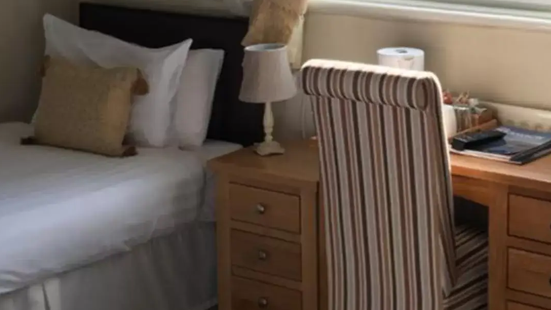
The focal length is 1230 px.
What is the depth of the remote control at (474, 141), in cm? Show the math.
Edges: (450, 147), (504, 135)
Physical size parallel to the image plane ≈ 15.7 cm
Size in pixels = sqrt((504 - 450)^2 + (147 - 135)^2) = 55 px
Distance from the camera = focal length * physical size / size in pixels = 1230 * 15.7 / 55 = 351.1 cm
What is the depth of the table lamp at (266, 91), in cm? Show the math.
Edges: (271, 43), (261, 156)
Physical size parallel to the image plane ≈ 35.6 cm
Size in pixels = sqrt((271 - 261)^2 + (156 - 43)^2) = 113 px
Distance from the camera = focal length * physical size / size in pixels = 1230 * 35.6 / 113 = 387.5 cm
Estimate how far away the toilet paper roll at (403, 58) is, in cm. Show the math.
Edges: (376, 55), (424, 60)
Physical size parallel to the image plane ≈ 15.1 cm
Size in pixels = sqrt((424 - 376)^2 + (60 - 55)^2) = 48 px
Distance from the camera = focal length * physical size / size in pixels = 1230 * 15.1 / 48 = 386.9 cm
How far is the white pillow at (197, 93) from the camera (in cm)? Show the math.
Edges: (206, 49), (184, 149)
Physical size parallel to the image plane ≈ 35.8 cm
Size in pixels = sqrt((206 - 184)^2 + (149 - 49)^2) = 102 px
Distance from the camera = focal length * physical size / size in pixels = 1230 * 35.8 / 102 = 431.7 cm
